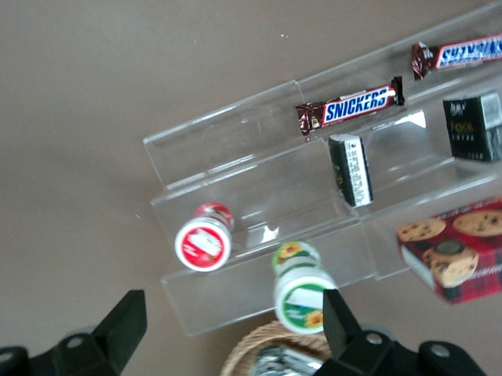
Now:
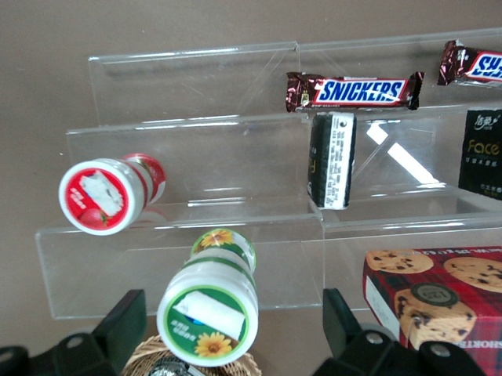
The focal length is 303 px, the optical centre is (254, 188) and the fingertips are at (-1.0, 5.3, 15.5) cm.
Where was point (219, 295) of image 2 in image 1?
[311, 287]
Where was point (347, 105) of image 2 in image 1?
[349, 117]
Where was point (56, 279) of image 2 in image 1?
[184, 308]
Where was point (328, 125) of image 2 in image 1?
[343, 149]
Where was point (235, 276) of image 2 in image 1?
[315, 271]
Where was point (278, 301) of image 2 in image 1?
[343, 281]
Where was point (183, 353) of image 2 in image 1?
[298, 328]
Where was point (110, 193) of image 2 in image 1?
[210, 240]
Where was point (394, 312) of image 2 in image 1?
[426, 266]
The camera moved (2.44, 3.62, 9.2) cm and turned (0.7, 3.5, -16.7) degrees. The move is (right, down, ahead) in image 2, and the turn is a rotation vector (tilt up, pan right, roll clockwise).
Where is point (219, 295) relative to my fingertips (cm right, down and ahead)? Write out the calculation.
Match in image 1: (311, 287)
Lens distortion: small
Corrected for the turn = (311, 287) rotated by (-0.7, -3.5, 16.7) degrees = (261, 300)
Disparity in x = 261 - 219 = 42 px
Pixels from centre = 261 - 254 = 7 px
Depth = (focal length · move right - pixels from centre · move ahead) / disparity = (303 · 2.44 - 7 · 9.2) / 42 = (739.32 - 64.4) / 42 = 674.92 / 42 = 16.1 cm
Right of the camera = (x - centre x) · depth / focal length = (219 - 254) · 16.1 / 303 = -1.9 cm
Down from the camera = (y - centre y) · depth / focal length = (295 - 188) · 16.1 / 303 = 5.7 cm
From the fingertips = (right, down, depth) - fingertips = (-1.9, 5.7, 16.1) - (-1.0, 5.3, 15.5) = (-0.9, 0.4, 0.6) cm
Between the fingers? maybe
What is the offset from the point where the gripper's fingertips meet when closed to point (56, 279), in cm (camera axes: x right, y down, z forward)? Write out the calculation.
Match in image 1: (184, 308)
Lens distortion: small
Corrected for the turn = (184, 308) rotated by (-0.7, -3.5, 16.7) degrees = (131, 286)
Disparity in x = 131 - 56 = 75 px
Pixels from centre = 131 - 254 = -123 px
Depth = (focal length · move right - pixels from centre · move ahead) / disparity = (303 · 2.44 - (-123) · 9.2) / 75 = (739.32 - (-1131.6)) / 75 = 1870.92 / 75 = 24.9 cm
Right of the camera ≈ -16.5 cm
Down from the camera ≈ 7.6 cm
From the fingertips = (right, down, depth) - fingertips = (-16.5, 7.6, 24.9) - (-1.0, 5.3, 15.5) = (-15.5, 2.3, 9.4) cm
Between the fingers? no
